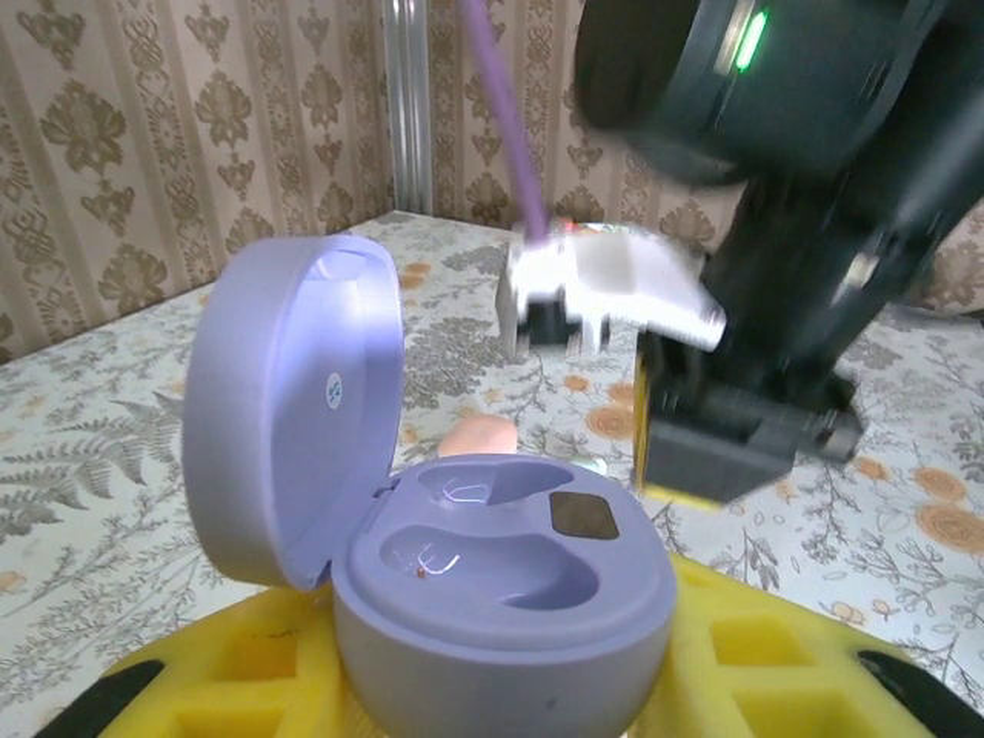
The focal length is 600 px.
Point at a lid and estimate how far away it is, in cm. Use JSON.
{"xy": [295, 369], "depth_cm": 7.2}
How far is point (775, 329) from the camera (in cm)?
19.5
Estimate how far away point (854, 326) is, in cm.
19.1
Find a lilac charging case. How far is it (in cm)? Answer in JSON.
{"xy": [503, 585], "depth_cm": 6.8}
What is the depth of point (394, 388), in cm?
9.8
